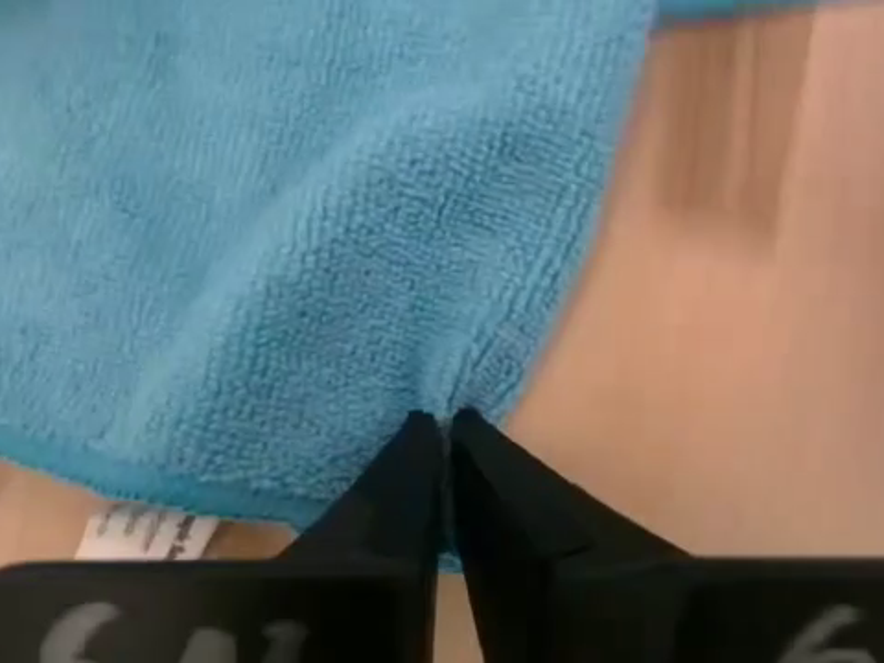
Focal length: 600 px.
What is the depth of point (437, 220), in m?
0.10
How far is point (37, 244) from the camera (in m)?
0.11
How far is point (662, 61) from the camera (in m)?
0.10
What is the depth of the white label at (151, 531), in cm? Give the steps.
True size ≈ 2.2 cm
Edges: (85, 531), (216, 531)
Size in the image = 216 − 85 = 131 px
Distance from the camera = focal length × true size / size in the image = 600 × 2.2 / 131 = 10.1 cm
